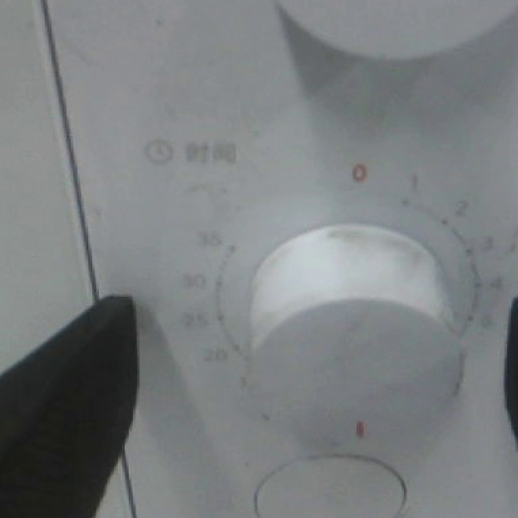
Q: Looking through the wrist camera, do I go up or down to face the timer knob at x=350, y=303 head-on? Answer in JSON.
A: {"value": "up"}
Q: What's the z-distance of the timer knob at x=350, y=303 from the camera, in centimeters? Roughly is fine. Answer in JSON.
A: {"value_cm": 11}
